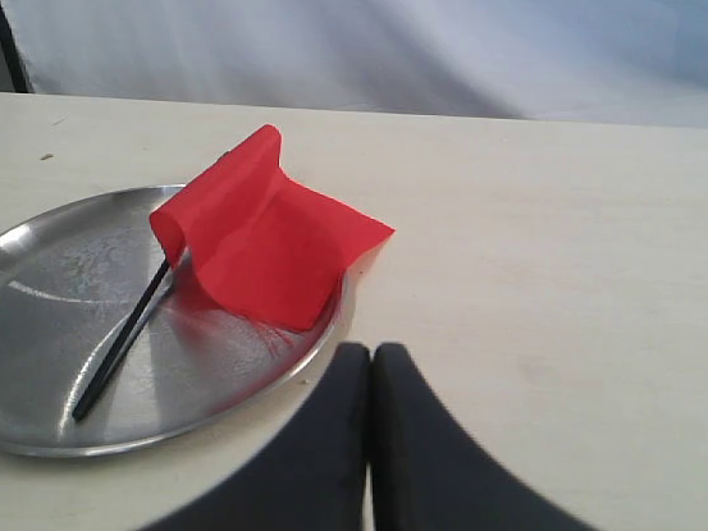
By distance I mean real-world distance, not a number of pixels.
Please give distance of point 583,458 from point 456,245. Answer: roughly 7.5 in
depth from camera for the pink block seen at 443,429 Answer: I don't see a pink block.
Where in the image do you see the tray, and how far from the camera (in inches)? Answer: 23,333, 15.4 in
